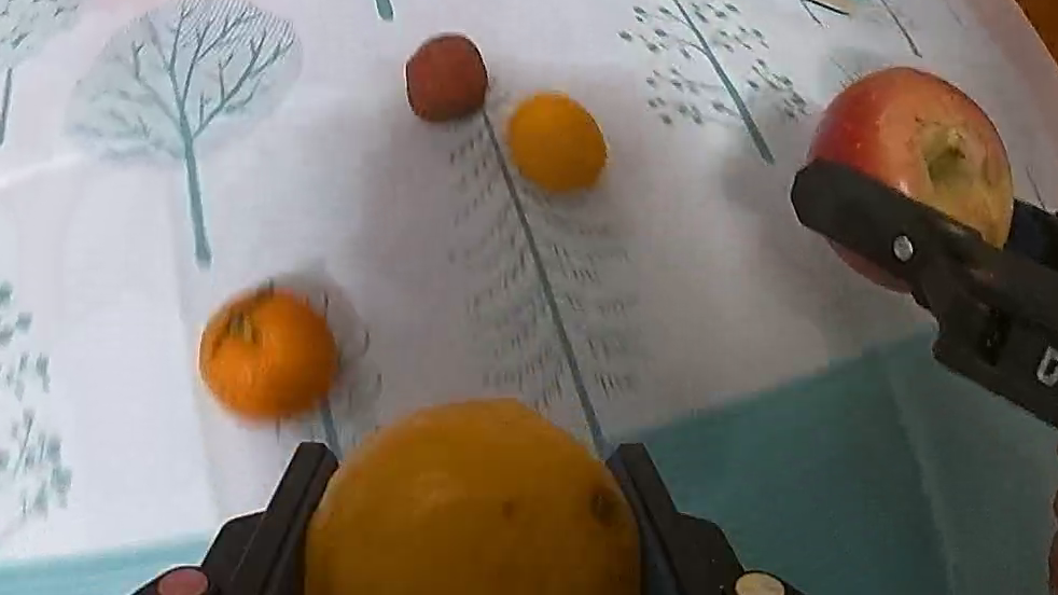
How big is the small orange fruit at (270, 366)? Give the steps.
Physical size ≈ 3.5 cm
Edges: (241, 297), (292, 415)
Size in pixels = √((292 − 241)² + (415 − 297)²) = 129 px
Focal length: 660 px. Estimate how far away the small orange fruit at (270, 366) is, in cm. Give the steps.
Distance from the camera = focal length × physical size / size in pixels = 660 × 3.5 / 129 = 17.9 cm
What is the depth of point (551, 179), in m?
0.219
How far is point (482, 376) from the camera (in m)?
0.208
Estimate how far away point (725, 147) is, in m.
0.252
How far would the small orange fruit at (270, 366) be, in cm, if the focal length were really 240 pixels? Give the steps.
Distance from the camera = focal length × physical size / size in pixels = 240 × 3.5 / 129 = 6.5 cm
